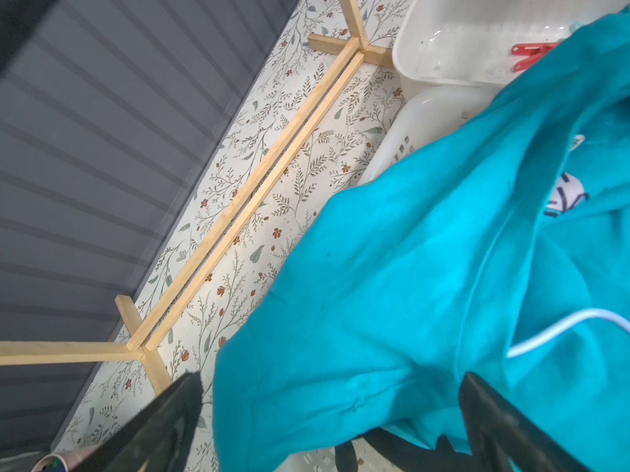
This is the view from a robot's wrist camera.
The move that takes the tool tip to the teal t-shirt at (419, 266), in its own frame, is five centimetres to the right, two centimetres up and five centimetres forward.
